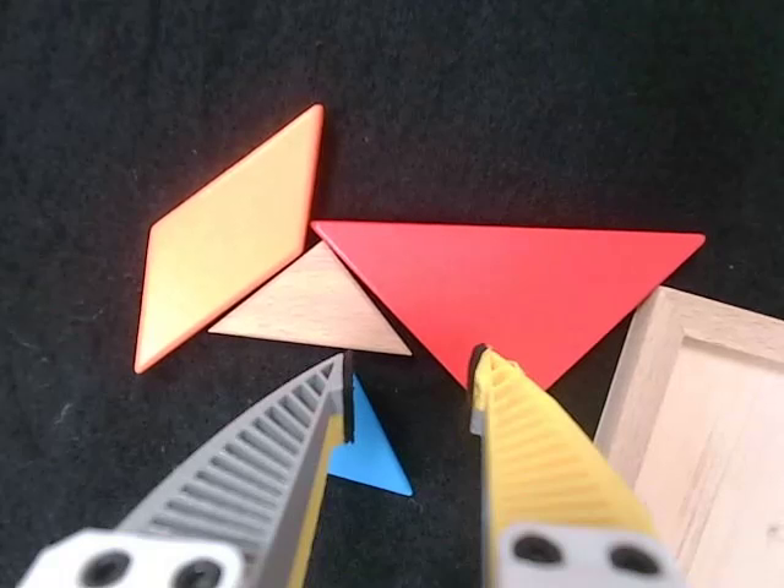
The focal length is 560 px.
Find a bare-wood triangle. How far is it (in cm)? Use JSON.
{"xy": [314, 315], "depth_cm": 13.1}
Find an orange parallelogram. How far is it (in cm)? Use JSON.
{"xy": [227, 239], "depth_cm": 12.7}
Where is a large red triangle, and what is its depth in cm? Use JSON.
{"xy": [515, 288], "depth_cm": 13.3}
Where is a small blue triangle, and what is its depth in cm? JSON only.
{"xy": [368, 461], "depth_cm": 13.3}
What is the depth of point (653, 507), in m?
0.141
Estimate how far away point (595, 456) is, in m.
0.095
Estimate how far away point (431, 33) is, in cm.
13.4
